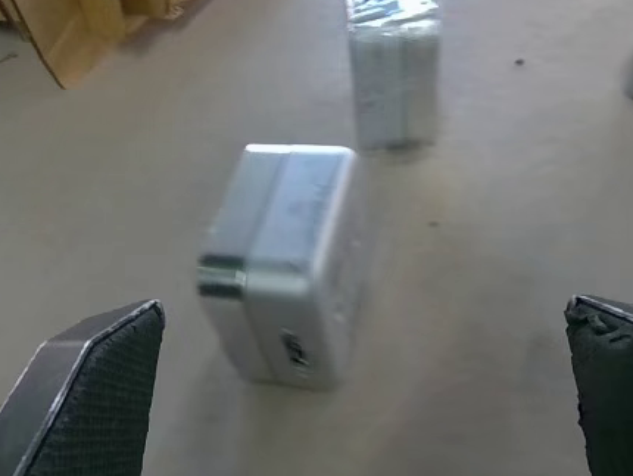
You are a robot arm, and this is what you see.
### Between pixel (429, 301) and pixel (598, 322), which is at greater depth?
pixel (429, 301)

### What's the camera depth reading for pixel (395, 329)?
0.129 m

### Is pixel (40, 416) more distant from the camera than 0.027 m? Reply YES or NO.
YES

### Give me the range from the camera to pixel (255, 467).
0.112 m

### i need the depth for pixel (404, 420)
0.114 m

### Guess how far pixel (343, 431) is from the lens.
0.115 m

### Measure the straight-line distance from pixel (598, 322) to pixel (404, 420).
0.043 m

